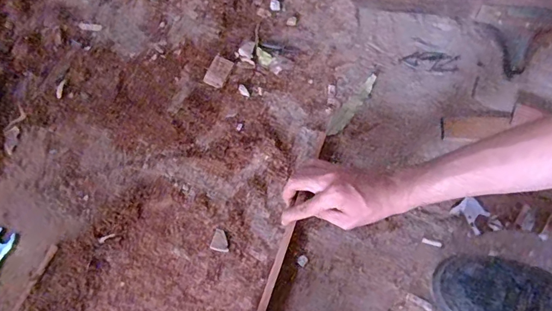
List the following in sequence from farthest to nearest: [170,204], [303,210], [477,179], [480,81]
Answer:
1. [480,81]
2. [170,204]
3. [303,210]
4. [477,179]

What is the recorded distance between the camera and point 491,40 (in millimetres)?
642

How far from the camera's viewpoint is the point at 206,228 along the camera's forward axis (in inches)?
22.09

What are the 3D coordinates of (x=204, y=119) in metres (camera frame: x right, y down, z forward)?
(-0.106, -0.053, 0.611)

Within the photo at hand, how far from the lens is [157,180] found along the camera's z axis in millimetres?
584

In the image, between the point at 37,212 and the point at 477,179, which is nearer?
the point at 477,179

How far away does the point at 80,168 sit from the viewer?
591 mm

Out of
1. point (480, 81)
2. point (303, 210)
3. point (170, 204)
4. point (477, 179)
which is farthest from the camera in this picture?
point (480, 81)

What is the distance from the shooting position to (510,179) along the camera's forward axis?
15.93 inches

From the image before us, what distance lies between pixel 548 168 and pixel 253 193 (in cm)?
34.6

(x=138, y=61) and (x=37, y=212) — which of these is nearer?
(x=37, y=212)

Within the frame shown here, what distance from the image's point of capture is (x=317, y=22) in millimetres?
676

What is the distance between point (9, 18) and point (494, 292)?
78.3 cm

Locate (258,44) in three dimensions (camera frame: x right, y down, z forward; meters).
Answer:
(-0.027, -0.173, 0.650)

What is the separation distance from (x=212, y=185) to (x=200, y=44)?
230 millimetres

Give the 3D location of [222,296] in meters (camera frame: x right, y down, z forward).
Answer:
(-0.069, 0.181, 0.534)

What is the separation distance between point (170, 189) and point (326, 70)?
0.967 ft

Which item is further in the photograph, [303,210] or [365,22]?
[365,22]

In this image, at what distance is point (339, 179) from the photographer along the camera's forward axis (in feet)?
1.645

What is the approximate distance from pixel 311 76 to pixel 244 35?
0.127 meters

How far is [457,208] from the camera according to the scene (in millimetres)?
565

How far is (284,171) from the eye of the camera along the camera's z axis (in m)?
0.587

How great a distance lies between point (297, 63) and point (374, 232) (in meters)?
0.279
